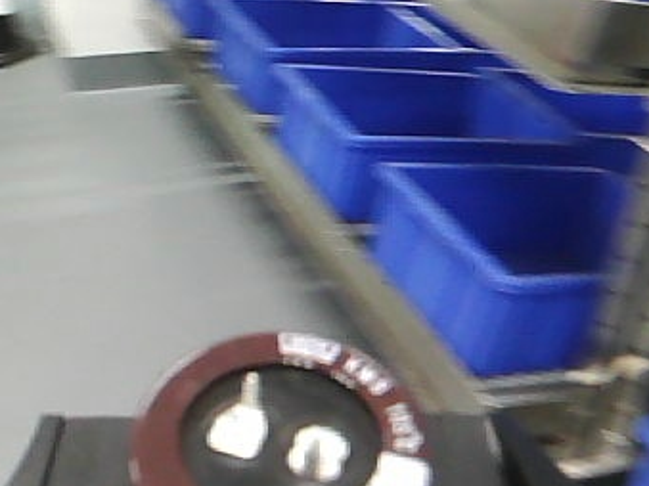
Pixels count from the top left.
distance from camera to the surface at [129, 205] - 2.28m
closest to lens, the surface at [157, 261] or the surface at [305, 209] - the surface at [305, 209]
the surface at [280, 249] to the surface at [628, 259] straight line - 1.15m
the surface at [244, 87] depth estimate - 1.93m
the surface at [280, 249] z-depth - 2.15m
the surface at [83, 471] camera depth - 0.10m
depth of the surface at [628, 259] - 1.09m
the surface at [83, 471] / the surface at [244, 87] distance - 1.87m
